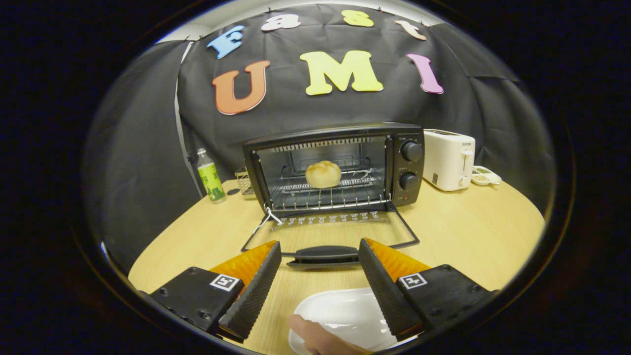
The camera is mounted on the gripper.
1. Measure how far the spot at pixel (266,253) and the door handle located at (325,255) are from each other. Round it.
0.09 m
2. Depth-wise, the door handle located at (325,255) or the spot at pixel (193,241): which comes first?
the door handle located at (325,255)
3. Which one is closer to the lens, the spot at pixel (221,229) or the spot at pixel (378,120), in this image?
the spot at pixel (221,229)
